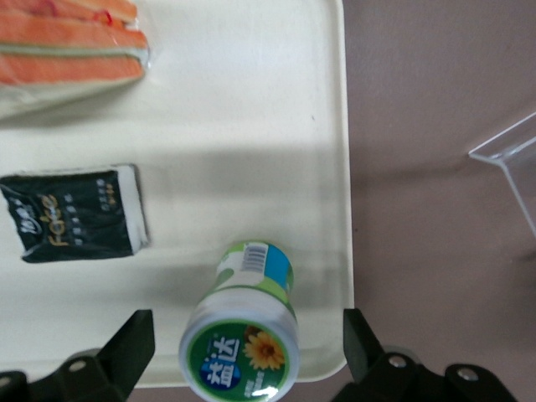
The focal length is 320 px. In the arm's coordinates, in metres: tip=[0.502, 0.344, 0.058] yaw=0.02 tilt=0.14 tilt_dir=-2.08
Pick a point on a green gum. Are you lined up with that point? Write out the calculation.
Green gum: pixel (244, 334)
Spot straight below the gripper: (251, 312)
Error right in the picture ~ -0.001 m
Error up in the picture ~ 0.001 m
Picture right, in the arm's axes = (cos(yaw), sin(yaw)) = (cos(0.02), sin(0.02)) = (1.000, 0.020)
Picture up, in the arm's axes = (-sin(yaw), cos(yaw)) = (-0.020, 1.000)
Move = error right * picture right + error up * picture up = -0.001 * (1.000, 0.020) + 0.001 * (-0.020, 1.000) = (-0.001, 0.001) m
Target = tip + move = (0.502, 0.344) + (-0.001, 0.001) = (0.501, 0.345) m
Distance to move = sqrt((-0.001)**2 + 0.001**2) = 0.001 m
Lined up (within 0.02 m)? 0.001 < 0.02, so yes
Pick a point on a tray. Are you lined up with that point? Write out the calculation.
Tray: pixel (327, 126)
Spot straight below the gripper: (251, 312)
Error right in the picture ~ 0.040 m
Error up in the picture ~ 0.085 m
Picture right, in the arm's axes = (cos(yaw), sin(yaw)) = (cos(0.02), sin(0.02)) = (1.000, 0.020)
Picture up, in the arm's axes = (-sin(yaw), cos(yaw)) = (-0.020, 1.000)
Move = error right * picture right + error up * picture up = 0.040 * (1.000, 0.020) + 0.085 * (-0.020, 1.000) = (0.038, 0.086) m
Target = tip + move = (0.502, 0.344) + (0.038, 0.086) = (0.540, 0.430) m
Distance to move = sqrt(0.038**2 + 0.086**2) = 0.094 m
Lined up (within 0.02 m)? 0.094 >= 0.02, so no
